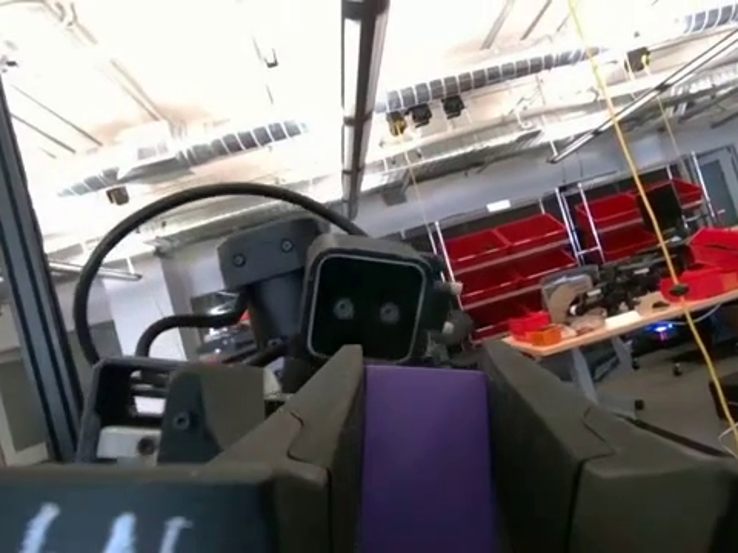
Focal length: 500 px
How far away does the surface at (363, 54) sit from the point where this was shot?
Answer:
2.24 meters.
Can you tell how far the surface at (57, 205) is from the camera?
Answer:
3.84 meters.
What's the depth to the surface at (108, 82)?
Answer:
3.28 meters.
